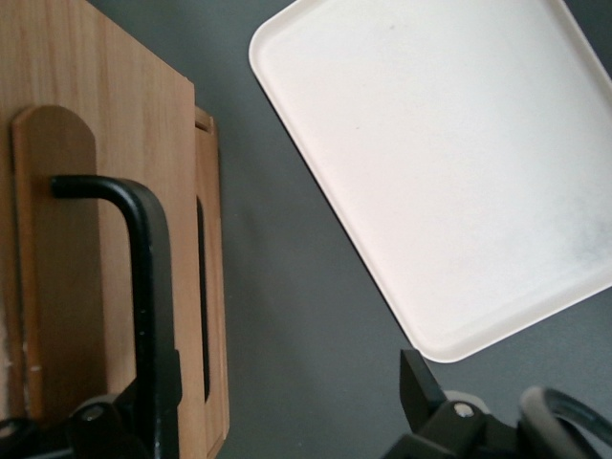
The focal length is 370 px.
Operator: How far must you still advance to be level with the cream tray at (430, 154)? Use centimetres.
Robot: 21.4
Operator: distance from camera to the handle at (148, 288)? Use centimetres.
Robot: 11.2
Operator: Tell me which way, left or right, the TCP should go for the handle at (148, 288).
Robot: left
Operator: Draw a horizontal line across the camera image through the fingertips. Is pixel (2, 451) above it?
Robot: no
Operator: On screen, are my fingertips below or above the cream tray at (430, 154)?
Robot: below
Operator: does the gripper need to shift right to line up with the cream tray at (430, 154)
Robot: yes
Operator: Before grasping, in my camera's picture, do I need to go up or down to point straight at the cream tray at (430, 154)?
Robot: up
